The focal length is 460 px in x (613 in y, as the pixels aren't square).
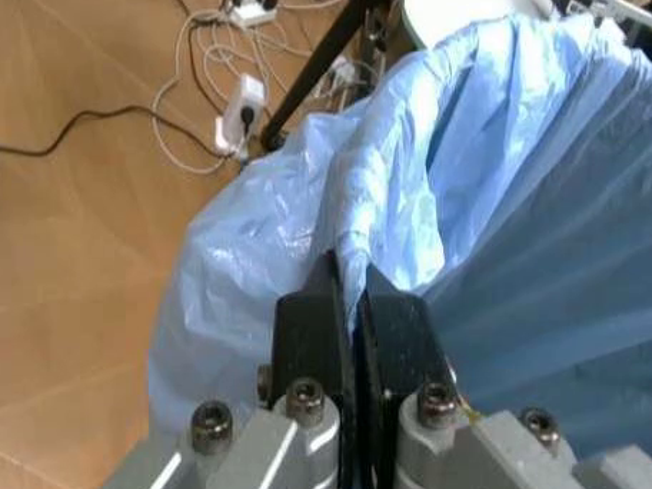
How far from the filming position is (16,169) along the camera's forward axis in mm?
924

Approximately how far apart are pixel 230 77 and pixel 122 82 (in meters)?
0.363

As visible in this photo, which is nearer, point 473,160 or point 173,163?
point 473,160

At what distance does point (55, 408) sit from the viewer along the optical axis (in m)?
0.766

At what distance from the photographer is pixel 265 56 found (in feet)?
5.372

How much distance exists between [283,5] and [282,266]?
6.206ft

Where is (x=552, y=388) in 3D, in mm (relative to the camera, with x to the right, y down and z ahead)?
(115, 55, 236)

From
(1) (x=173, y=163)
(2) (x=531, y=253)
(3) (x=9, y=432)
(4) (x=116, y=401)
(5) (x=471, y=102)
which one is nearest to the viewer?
(5) (x=471, y=102)

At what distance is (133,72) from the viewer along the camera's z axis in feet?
4.062

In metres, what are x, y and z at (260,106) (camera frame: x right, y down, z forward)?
(-0.178, -0.276, 1.252)

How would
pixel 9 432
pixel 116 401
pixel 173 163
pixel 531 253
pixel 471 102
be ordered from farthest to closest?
1. pixel 173 163
2. pixel 116 401
3. pixel 9 432
4. pixel 531 253
5. pixel 471 102

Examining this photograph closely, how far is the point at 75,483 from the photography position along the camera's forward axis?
2.396 ft

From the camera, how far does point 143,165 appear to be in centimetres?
111.6

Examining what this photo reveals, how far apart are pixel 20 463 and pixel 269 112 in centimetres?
103.3

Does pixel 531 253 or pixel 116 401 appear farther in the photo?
pixel 116 401

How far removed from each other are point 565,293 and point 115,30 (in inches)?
52.58

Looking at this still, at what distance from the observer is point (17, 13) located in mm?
1105

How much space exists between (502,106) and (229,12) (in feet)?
5.213

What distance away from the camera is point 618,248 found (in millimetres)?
211

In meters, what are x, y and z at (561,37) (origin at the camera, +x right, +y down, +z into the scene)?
(0.086, -0.056, 0.175)

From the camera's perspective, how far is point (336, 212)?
0.422 feet

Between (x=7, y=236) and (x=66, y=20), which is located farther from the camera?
(x=66, y=20)

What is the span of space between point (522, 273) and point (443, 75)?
0.341 feet
